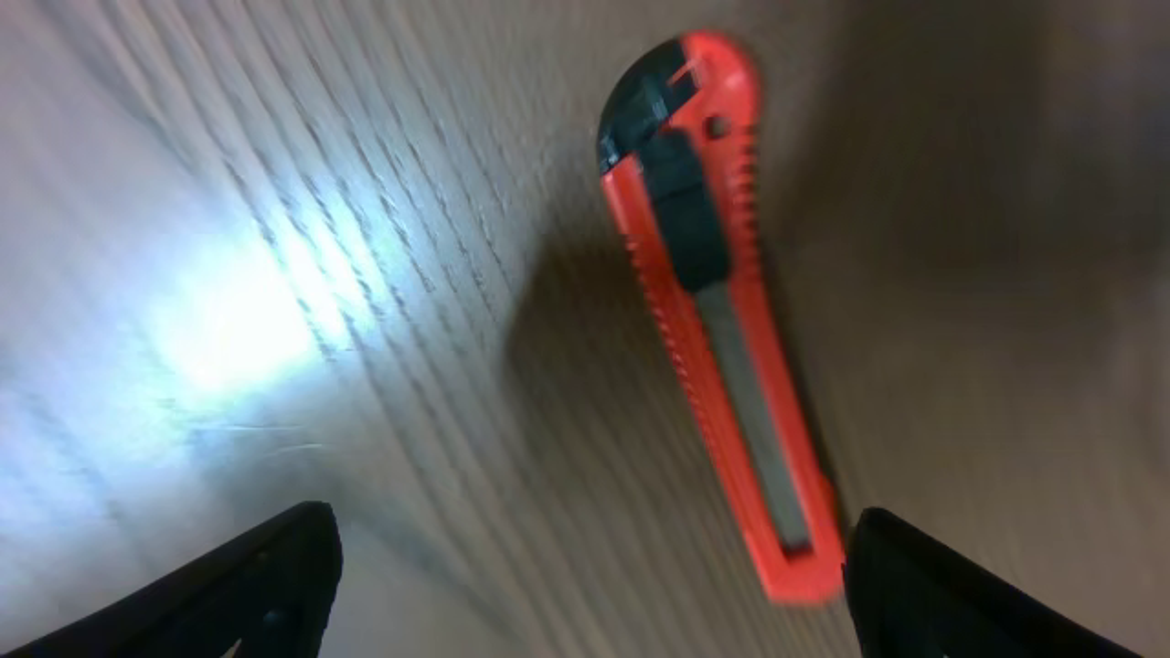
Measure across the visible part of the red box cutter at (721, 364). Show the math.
Real size ≈ 13.9 cm
Edges: (663, 43), (760, 579)
Size in the image = √((760 − 663)² + (579 − 43)²) = 545 px
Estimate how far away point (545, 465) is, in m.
0.159
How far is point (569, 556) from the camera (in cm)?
16.7
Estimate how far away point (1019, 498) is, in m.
0.168
